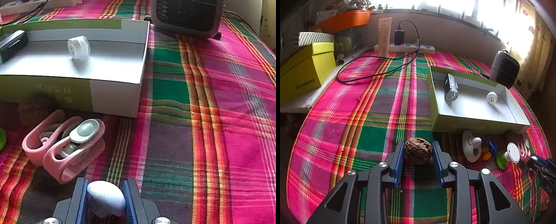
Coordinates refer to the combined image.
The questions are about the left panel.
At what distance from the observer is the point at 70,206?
80 mm

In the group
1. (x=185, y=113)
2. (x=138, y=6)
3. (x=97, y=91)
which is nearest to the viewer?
(x=97, y=91)

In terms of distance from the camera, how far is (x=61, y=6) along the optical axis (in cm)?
43.7

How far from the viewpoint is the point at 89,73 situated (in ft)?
0.699

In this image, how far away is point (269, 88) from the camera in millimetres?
232

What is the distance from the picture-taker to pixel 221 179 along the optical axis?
0.134 meters

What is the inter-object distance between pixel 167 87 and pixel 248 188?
12.4cm

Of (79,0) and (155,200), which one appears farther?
(79,0)

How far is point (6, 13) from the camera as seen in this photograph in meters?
0.441

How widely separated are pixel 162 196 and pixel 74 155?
63 mm

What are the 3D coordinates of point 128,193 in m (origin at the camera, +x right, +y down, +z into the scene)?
(-0.004, 0.042, 0.097)

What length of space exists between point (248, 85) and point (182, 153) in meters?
0.151

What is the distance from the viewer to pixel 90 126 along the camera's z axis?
133mm

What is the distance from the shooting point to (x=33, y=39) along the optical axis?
0.894ft

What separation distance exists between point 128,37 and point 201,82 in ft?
0.382

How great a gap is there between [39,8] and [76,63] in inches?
12.48

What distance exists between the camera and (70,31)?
264mm

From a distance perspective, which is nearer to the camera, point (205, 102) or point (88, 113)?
point (88, 113)

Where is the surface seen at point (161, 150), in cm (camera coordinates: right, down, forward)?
(1.8, 2.9, 14.9)

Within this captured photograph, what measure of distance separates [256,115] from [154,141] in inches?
4.73

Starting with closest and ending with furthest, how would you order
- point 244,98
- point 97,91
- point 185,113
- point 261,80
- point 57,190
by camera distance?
point 57,190, point 97,91, point 185,113, point 244,98, point 261,80

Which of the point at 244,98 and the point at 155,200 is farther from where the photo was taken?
the point at 244,98

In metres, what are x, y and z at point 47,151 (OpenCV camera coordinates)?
(-0.057, 0.025, 0.117)
